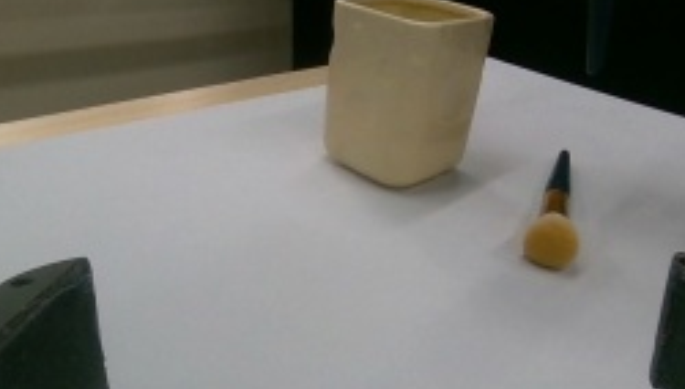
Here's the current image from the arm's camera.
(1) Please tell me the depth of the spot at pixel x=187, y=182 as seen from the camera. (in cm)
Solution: Somewhere near 37.8 centimeters.
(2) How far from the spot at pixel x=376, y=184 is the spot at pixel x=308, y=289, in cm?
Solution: Around 13.0 centimeters.
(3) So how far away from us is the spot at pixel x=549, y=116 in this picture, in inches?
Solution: I'd say 22.1 inches.
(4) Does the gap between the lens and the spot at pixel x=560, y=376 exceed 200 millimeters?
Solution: yes
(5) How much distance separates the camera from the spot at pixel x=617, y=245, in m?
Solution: I'd say 0.363 meters.
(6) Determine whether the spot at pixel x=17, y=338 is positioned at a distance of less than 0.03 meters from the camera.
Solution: no
